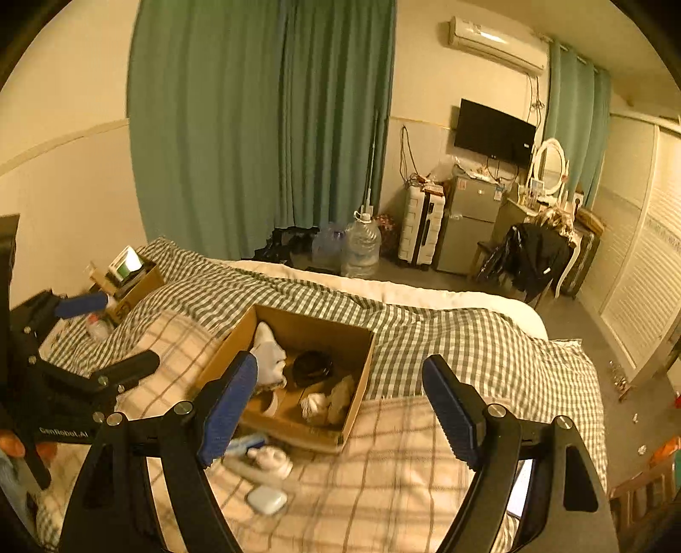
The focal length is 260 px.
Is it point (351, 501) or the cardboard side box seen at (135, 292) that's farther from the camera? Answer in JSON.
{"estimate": "cardboard side box seen at (135, 292)"}
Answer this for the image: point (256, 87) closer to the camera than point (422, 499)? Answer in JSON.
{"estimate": false}
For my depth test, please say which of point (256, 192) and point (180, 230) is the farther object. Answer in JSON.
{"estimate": "point (256, 192)"}
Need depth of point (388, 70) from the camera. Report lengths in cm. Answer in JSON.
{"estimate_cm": 160.0}
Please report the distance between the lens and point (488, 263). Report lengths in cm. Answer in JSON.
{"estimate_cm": 125.8}
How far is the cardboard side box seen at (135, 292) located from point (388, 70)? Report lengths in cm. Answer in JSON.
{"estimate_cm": 220.7}
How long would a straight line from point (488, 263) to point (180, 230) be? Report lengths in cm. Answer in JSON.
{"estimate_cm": 159.4}
